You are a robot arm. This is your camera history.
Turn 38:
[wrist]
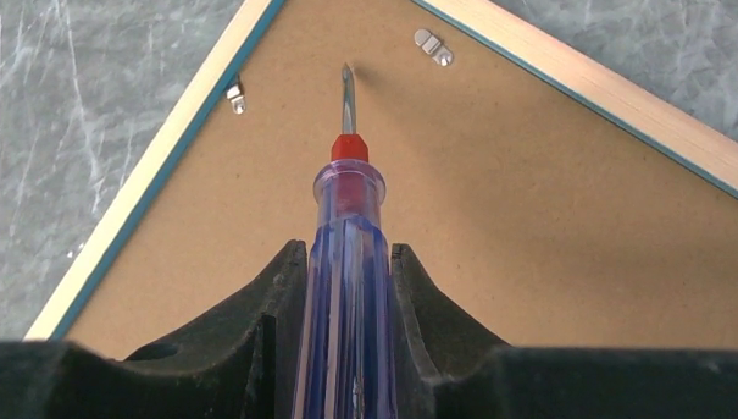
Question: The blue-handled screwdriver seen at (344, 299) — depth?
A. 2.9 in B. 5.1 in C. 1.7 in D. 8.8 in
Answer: B

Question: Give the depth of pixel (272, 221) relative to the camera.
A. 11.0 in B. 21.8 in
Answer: A

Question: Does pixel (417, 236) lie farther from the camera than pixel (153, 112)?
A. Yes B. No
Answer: B

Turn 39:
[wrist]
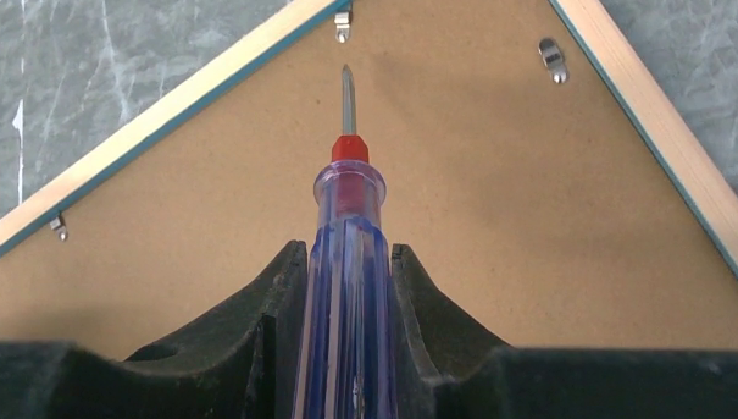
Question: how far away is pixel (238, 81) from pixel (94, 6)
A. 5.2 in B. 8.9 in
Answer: A

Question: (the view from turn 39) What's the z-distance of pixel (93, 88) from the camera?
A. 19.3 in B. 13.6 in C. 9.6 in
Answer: B

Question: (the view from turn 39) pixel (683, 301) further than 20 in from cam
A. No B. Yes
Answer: A

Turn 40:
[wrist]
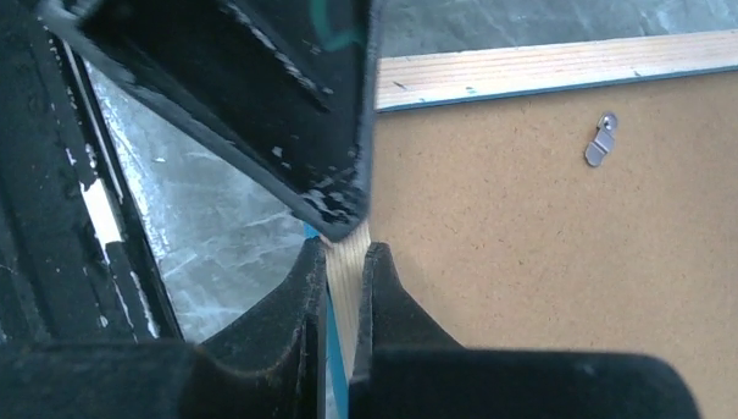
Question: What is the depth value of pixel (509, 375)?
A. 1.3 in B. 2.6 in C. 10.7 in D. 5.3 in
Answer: A

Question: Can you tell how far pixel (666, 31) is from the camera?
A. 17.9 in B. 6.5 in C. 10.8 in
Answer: C

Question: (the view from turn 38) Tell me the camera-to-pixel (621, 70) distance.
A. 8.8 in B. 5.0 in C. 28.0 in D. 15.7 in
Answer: A

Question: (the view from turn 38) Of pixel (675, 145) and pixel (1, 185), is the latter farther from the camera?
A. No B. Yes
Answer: B

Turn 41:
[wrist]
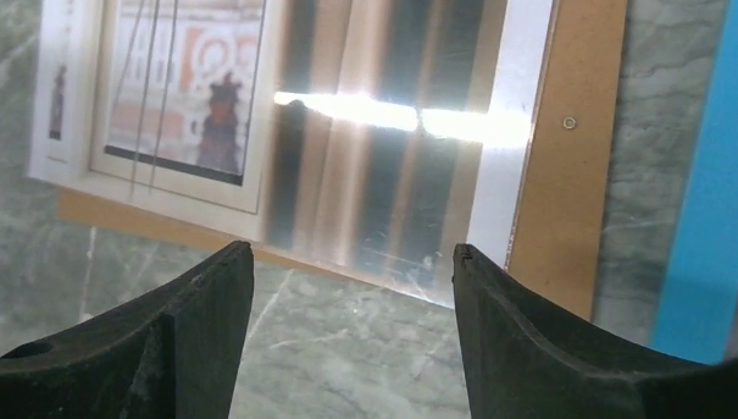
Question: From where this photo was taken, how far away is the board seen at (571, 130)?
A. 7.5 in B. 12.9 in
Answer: A

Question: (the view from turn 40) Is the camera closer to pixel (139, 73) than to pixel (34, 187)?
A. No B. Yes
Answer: B

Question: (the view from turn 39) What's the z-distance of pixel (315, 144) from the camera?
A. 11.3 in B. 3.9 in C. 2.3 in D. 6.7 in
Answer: A

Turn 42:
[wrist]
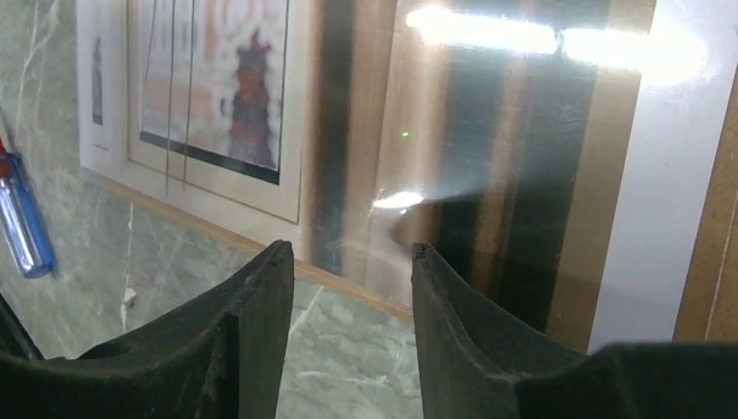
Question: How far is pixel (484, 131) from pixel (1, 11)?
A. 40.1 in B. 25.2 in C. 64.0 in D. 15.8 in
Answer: D

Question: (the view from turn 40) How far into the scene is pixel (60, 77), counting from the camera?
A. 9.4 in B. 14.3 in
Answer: A

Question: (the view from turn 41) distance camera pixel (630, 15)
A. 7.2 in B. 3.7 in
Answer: A

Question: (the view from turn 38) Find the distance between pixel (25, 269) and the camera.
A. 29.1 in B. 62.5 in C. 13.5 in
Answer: C

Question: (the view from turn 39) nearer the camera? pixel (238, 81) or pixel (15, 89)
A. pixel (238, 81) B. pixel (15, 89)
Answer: A

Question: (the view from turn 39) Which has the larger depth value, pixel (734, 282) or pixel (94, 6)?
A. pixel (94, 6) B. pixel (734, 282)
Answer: A

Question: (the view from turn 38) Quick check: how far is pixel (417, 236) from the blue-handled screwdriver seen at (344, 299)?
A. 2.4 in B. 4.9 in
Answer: B

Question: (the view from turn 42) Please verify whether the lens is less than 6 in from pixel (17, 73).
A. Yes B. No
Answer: B

